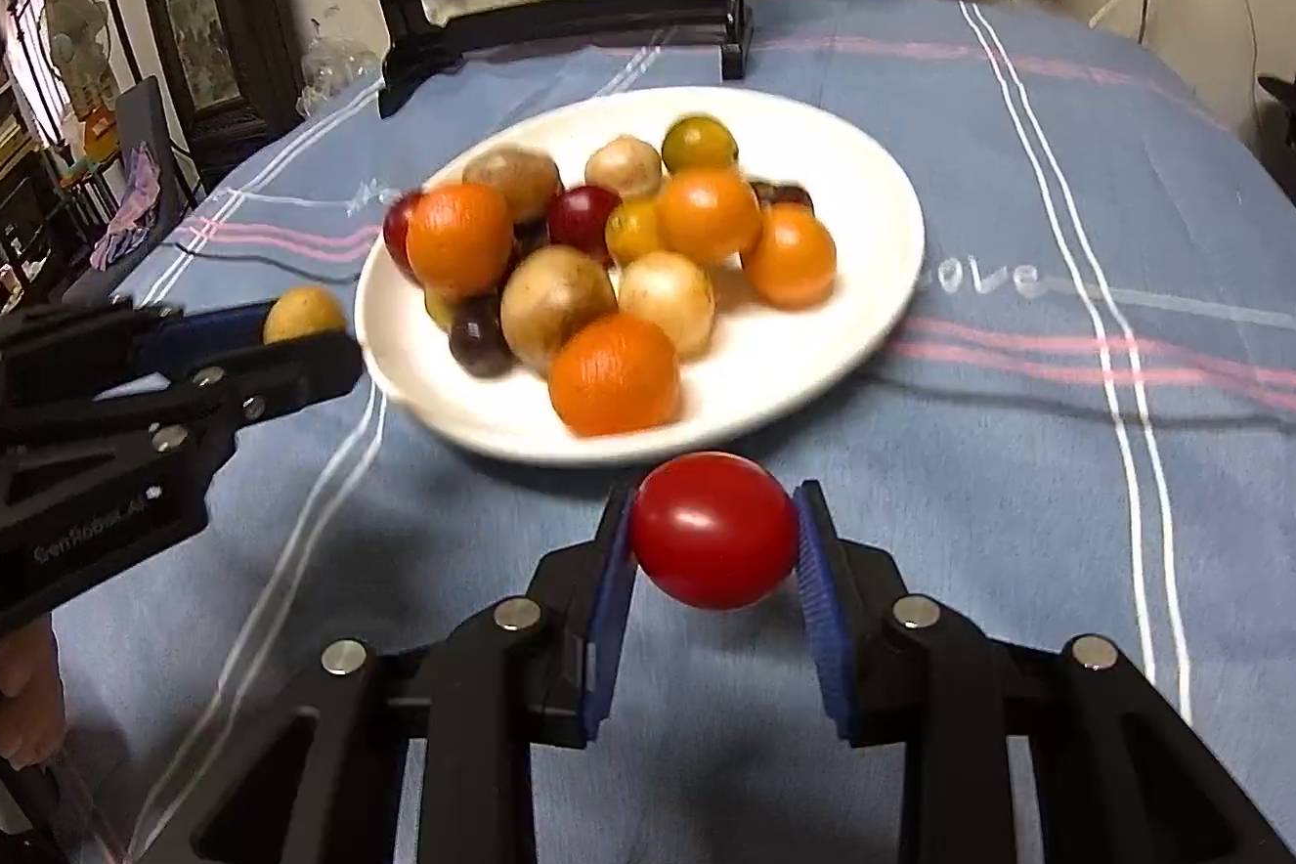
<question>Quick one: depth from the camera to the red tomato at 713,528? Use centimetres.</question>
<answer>approximately 10.2cm</answer>
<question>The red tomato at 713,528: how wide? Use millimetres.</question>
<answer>approximately 31mm</answer>
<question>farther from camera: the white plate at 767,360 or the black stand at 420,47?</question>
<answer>the black stand</answer>
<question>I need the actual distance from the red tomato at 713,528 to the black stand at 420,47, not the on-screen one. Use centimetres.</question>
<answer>approximately 61.5cm</answer>
